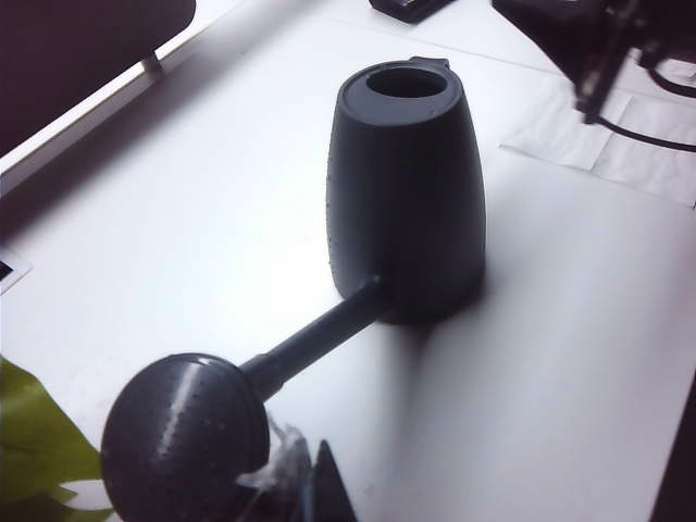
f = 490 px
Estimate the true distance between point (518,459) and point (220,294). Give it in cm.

About 27.4 centimetres, straight-line.

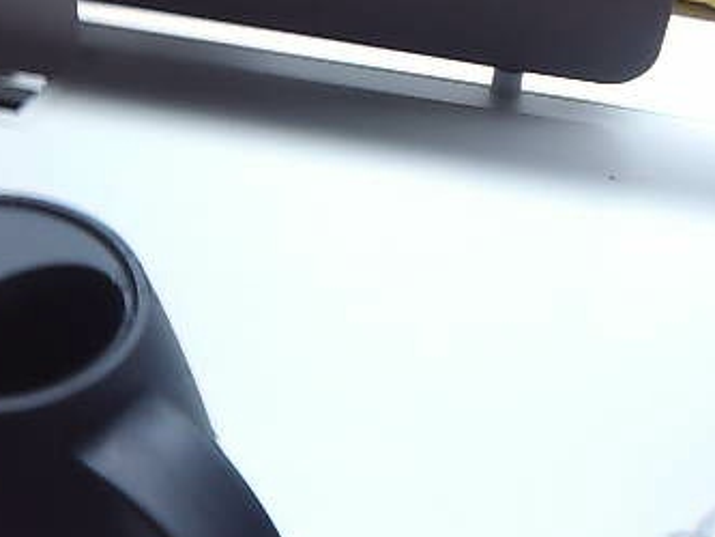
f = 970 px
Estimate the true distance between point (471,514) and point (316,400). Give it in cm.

About 9.2 centimetres, straight-line.

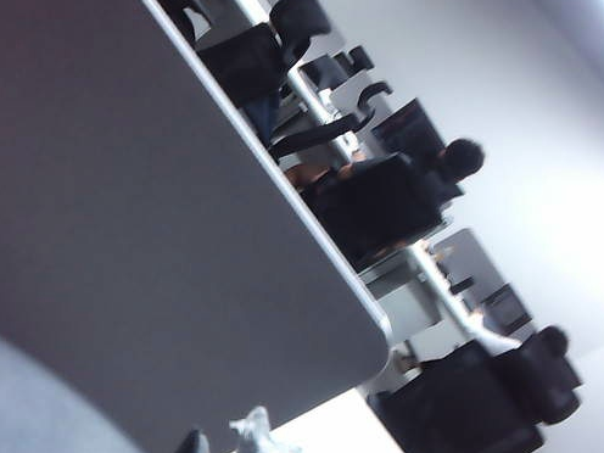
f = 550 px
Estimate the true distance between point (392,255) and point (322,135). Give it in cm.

About 124.5 centimetres, straight-line.

